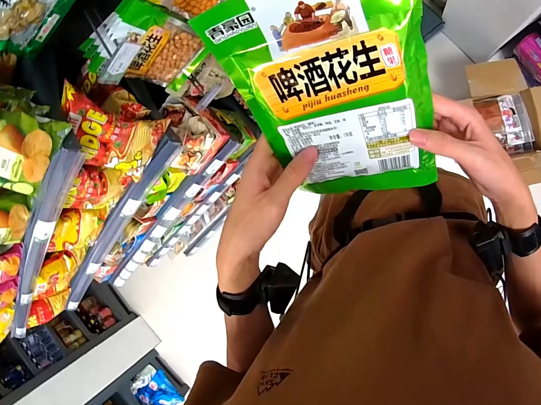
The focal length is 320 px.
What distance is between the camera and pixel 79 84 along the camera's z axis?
25.19 inches

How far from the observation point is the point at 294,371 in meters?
0.234

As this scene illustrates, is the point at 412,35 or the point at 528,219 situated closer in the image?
the point at 412,35

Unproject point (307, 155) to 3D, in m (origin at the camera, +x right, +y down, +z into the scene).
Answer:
(0.033, -0.043, 0.282)

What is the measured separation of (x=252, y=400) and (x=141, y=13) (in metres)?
0.576

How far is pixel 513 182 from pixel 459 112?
8.8 centimetres

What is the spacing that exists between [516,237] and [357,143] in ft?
0.688

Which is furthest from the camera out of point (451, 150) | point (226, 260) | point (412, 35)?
point (226, 260)

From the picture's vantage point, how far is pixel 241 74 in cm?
23.8

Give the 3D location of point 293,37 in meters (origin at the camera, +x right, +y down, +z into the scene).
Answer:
(0.015, -0.122, 0.208)

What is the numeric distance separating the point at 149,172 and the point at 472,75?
1071 mm

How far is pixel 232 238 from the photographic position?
29.8 centimetres

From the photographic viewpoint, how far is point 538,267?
0.870 feet

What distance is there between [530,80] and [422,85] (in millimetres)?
1320

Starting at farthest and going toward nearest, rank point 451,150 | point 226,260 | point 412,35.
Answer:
point 226,260
point 451,150
point 412,35

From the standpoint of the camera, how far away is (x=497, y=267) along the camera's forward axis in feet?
0.999

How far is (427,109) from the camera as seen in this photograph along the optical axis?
0.792ft

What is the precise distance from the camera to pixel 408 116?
0.786 feet

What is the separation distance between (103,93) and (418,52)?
2.159 feet

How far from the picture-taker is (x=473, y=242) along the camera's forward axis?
28.5 centimetres

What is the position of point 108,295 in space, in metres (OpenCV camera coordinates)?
(-1.247, 0.684, 2.089)
